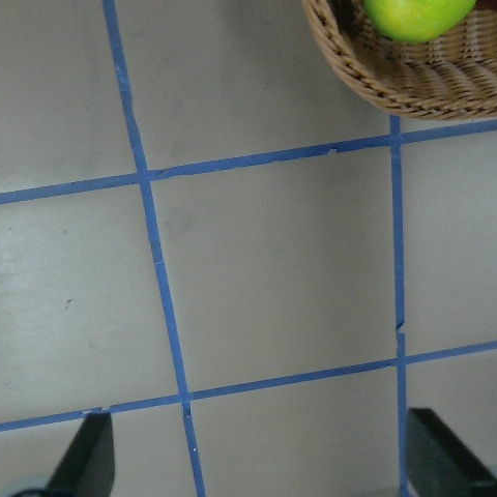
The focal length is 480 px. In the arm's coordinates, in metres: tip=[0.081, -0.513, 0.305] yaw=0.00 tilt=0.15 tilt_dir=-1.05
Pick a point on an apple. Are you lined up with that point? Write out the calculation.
Apple: pixel (410, 21)
Where the gripper would land: (209, 233)
Offset right in the picture ≈ 0.146 m
Offset up in the picture ≈ 0.168 m
Picture right, in the arm's axes = (cos(yaw), sin(yaw)) = (cos(0.00), sin(0.00)) = (1.000, 0.000)
Picture up, in the arm's axes = (-sin(yaw), cos(yaw)) = (0.000, 1.000)
Move = offset right · picture right + offset up · picture up = 0.146 · (1.000, 0.000) + 0.168 · (0.000, 1.000) = (0.146, 0.168) m
Goal = tip + move = (0.081, -0.513) + (0.146, 0.168) = (0.227, -0.345) m
Length of the move = √(0.146² + 0.168²) = 0.223 m
Lined up (within 0.02 m)? 0.223 ≥ 0.02, so no
